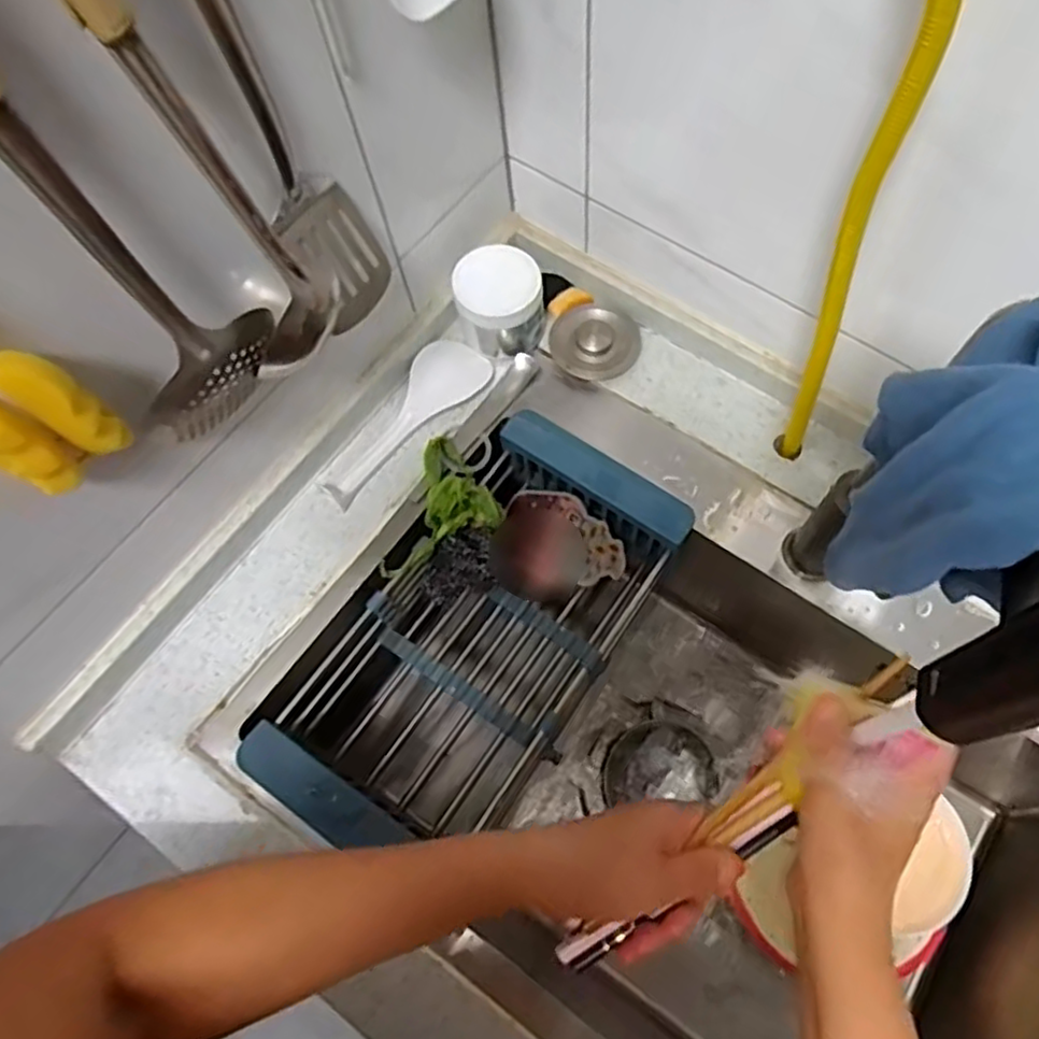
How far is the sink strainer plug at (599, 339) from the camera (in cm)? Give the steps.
Edge pixels: (546, 344), (642, 344)
Physical size across the line of sight ~ 9.2 cm
Apparent size = 642 - 546 = 96 px
Focal length ~ 720 px
Depth = focal length * physical size / apparent size = 720 * 9.2 / 96 = 69.0 cm
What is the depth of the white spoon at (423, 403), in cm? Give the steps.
Edge pixels: (322, 487), (479, 352)
Physical size across the line of sight ~ 18.7 cm
Apparent size = sqrt((479 - 322)**2 + (487 - 352)**2) = 207 px
Depth = focal length * physical size / apparent size = 720 * 18.7 / 207 = 65.0 cm
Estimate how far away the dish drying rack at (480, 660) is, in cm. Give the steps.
Edge pixels: (627, 467), (316, 835)
Physical size across the line of sight ~ 42.2 cm
Apparent size = sqrt((627 - 316)**2 + (835 - 467)**2) = 482 px
Depth = focal length * physical size / apparent size = 720 * 42.2 / 482 = 63.0 cm
